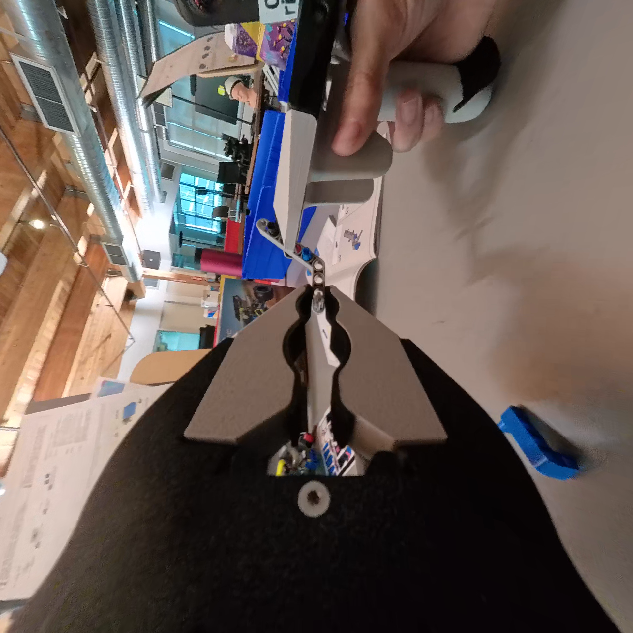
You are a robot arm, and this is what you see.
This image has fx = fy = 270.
[INFO] farther-by the spot at (18, 132) vs the grey bent Technic beam @ (310, 263): 311 centimetres
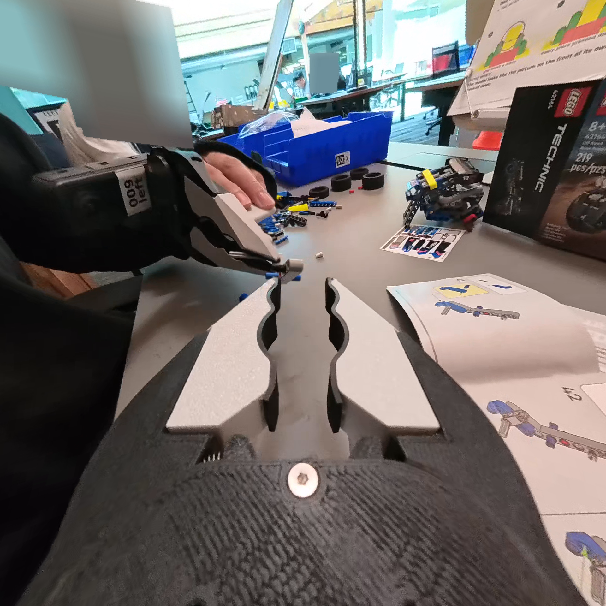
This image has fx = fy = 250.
[INFO] farther-by the part-built model @ (442, 196) vs the spot at (98, 195): 13 centimetres
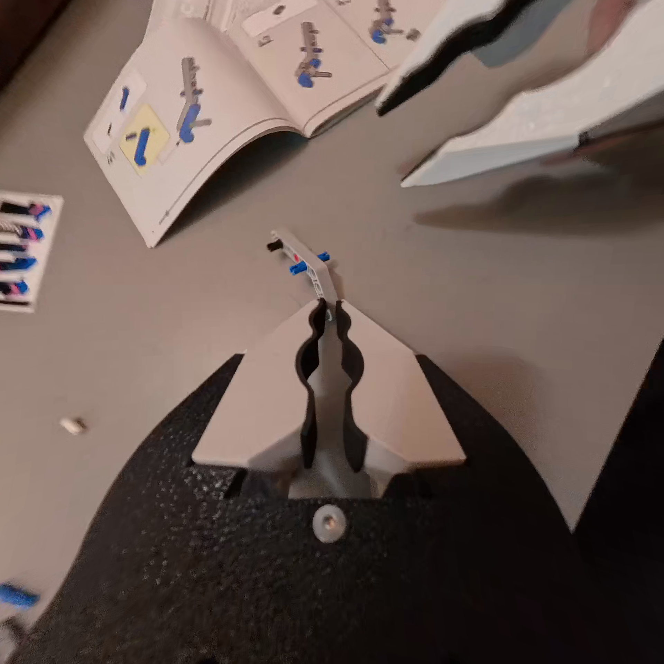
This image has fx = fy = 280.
[INFO] farther-by the spot at (2, 195) vs the spot at (585, 606): 15 centimetres
